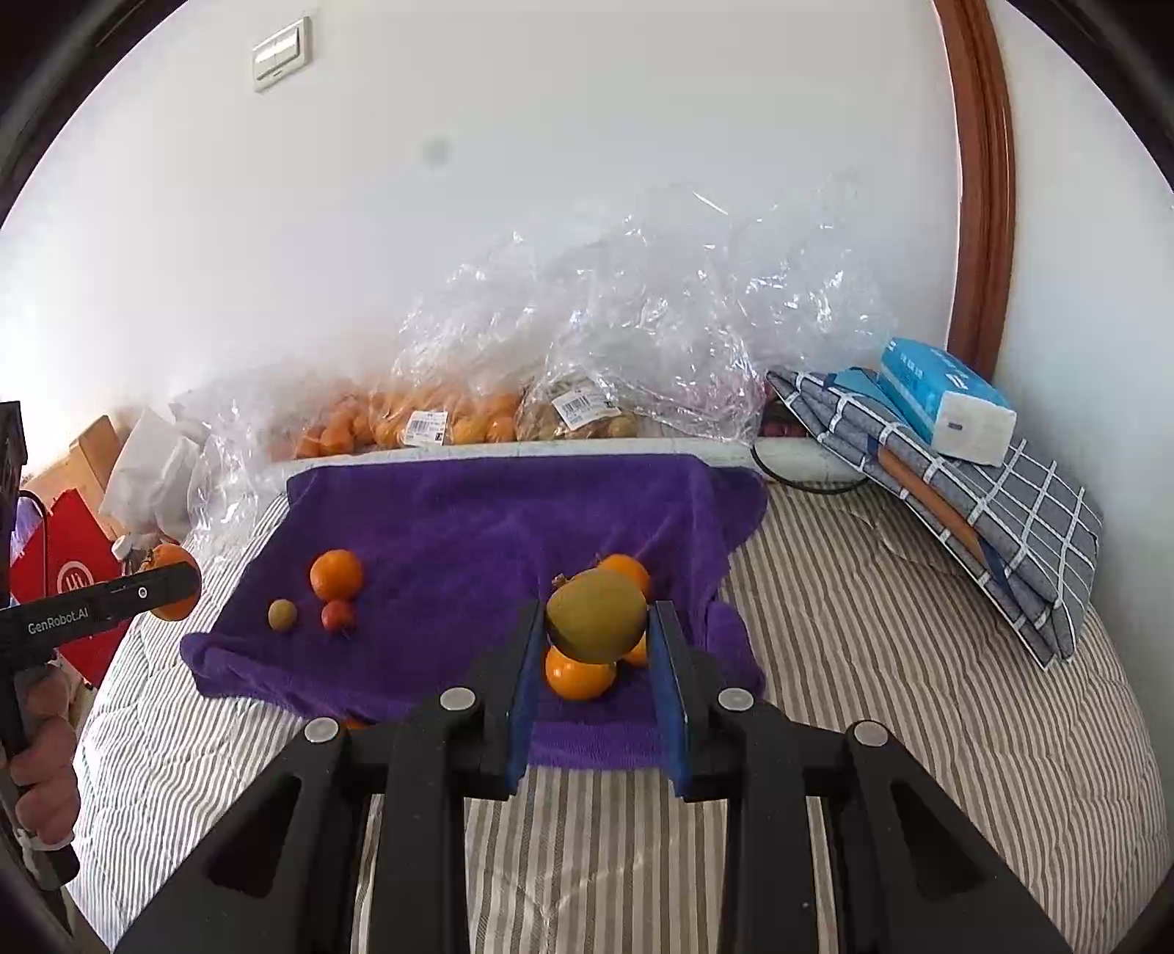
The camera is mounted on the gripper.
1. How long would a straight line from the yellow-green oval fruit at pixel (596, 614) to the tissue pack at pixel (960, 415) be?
Around 34 cm, point to point.
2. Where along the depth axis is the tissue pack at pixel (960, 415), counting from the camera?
Estimated at 27 cm.
